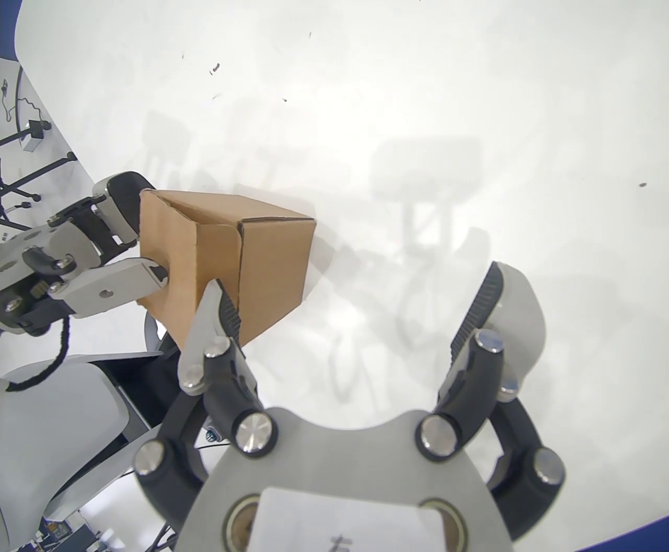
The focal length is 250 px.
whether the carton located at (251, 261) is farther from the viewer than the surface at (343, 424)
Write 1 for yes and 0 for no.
0
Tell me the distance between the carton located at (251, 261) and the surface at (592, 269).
The Euclidean distance from the carton located at (251, 261) to the surface at (592, 269) measures 19.4 centimetres.
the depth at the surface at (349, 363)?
The z-distance from the camera to the surface at (349, 363) is 20.8 centimetres.
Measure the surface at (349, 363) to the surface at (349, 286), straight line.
Going straight from the surface at (349, 363) to the surface at (349, 286) covers 6.7 centimetres.
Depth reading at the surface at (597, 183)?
The surface at (597, 183) sits 13.4 centimetres from the camera.
